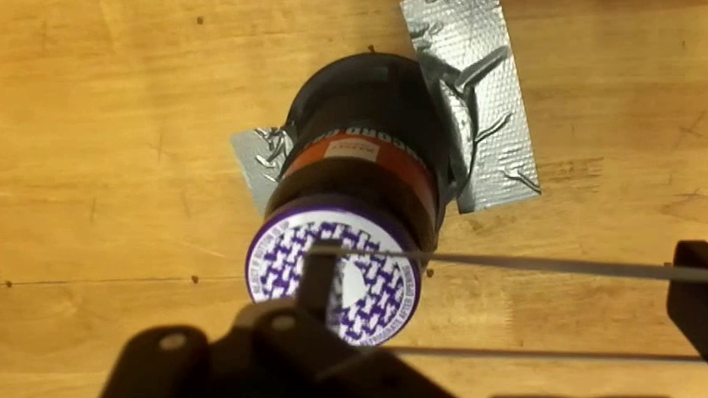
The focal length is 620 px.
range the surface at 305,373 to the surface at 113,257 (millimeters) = 350
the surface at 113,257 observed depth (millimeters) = 417
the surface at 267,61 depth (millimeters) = 337
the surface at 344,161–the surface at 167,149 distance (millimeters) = 168
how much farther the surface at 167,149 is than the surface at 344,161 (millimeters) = 130
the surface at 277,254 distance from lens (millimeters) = 227
